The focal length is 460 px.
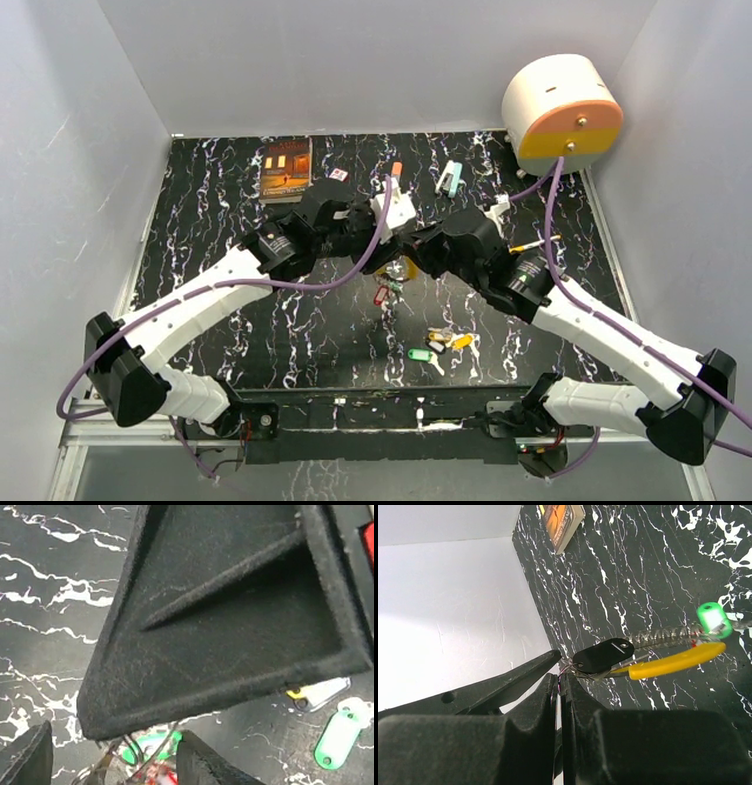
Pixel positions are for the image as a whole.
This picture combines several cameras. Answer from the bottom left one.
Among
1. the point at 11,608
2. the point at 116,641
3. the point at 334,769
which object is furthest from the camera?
the point at 11,608

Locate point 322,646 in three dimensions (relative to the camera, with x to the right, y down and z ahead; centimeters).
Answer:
(2.4, 0.1, 8.8)

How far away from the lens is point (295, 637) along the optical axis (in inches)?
3.57

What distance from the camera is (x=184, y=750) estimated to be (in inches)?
5.08

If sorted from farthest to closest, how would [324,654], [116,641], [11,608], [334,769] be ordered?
[11,608]
[334,769]
[116,641]
[324,654]

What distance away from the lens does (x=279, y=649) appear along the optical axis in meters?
0.092

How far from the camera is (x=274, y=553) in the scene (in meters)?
0.084

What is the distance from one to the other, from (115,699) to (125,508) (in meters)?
0.343

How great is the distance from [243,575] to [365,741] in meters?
0.322

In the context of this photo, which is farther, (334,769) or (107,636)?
(334,769)

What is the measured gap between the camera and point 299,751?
0.370 meters

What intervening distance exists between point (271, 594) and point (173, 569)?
0.024 meters

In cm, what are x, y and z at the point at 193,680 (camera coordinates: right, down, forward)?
(0.1, 0.8, 10.4)

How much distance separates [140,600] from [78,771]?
29.2 centimetres

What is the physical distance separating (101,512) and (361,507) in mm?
384

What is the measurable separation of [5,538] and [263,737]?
0.981 feet

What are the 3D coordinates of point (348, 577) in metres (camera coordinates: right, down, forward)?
(0.025, -0.010, 0.076)

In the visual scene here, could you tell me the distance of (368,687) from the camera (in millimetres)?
382

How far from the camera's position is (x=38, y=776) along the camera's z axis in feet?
0.391

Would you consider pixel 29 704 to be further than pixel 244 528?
Yes

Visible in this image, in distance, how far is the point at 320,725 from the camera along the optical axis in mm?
375

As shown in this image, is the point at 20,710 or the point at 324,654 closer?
the point at 324,654

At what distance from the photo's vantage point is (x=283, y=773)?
0.365 metres
